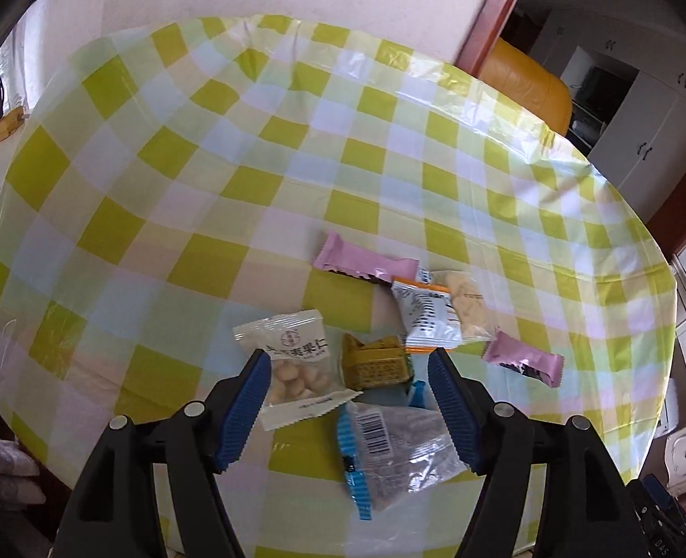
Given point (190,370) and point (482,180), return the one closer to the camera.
Point (190,370) is nearer.
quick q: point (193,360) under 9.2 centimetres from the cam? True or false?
false
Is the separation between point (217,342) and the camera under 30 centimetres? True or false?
true
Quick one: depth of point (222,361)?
Looks like 17.7 centimetres.
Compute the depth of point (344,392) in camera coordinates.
Its depth is about 16.8 centimetres.
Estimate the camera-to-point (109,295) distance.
Maybe 17.3 centimetres.
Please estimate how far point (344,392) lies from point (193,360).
It's about 10.6 centimetres.
